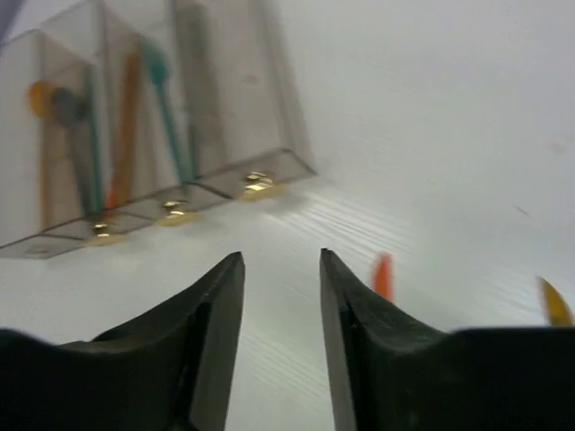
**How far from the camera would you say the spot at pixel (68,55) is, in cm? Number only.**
42.5

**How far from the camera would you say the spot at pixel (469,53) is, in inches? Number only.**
12.2

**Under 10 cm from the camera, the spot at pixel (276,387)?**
no

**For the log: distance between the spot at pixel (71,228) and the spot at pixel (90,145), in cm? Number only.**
11.1

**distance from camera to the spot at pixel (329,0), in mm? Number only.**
361

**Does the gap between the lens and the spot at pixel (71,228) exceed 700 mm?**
no

